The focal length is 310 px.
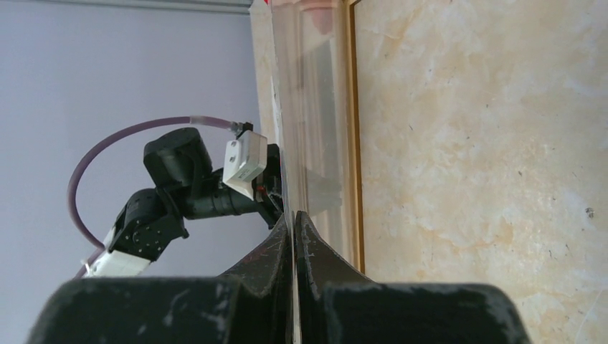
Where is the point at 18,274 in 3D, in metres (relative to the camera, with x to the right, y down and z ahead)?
(-0.666, 0.232, 0.714)

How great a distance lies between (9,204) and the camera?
2.285 ft

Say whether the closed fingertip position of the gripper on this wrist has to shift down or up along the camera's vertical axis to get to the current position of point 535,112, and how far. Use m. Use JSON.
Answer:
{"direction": "up", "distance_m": 0.060}

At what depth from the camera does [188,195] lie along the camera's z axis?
0.391 meters

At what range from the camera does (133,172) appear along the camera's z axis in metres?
0.783

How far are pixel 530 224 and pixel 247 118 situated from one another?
761 millimetres

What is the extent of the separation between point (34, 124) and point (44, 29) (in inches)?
8.43

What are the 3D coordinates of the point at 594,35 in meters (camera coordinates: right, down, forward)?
(0.157, -0.075, 0.166)

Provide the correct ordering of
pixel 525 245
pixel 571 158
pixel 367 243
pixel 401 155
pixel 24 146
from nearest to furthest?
pixel 571 158 → pixel 525 245 → pixel 401 155 → pixel 367 243 → pixel 24 146

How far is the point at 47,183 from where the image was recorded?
718 mm

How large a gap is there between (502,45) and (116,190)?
84.7cm

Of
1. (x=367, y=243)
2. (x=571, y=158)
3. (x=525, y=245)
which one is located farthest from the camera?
(x=367, y=243)

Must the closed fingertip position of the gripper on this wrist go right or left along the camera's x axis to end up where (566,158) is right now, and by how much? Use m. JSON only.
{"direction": "right", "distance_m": 0.162}

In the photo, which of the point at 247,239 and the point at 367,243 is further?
the point at 247,239

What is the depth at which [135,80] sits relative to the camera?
767 mm

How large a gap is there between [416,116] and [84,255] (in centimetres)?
83.7

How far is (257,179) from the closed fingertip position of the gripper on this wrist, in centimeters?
21.5

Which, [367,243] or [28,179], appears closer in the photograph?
[367,243]

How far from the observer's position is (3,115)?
0.678 metres

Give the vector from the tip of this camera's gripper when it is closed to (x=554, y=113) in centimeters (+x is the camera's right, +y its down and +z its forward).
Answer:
(15.7, -5.8, 3.9)

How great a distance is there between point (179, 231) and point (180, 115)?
20.04 inches

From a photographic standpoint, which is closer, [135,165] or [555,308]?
[555,308]

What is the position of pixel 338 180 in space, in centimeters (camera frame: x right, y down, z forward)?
(4.6, 0.8, 42.3)

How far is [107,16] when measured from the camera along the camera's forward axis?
2.405ft

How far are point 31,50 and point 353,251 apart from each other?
82.0cm

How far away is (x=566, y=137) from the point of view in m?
0.183

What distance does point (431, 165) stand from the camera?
286 millimetres
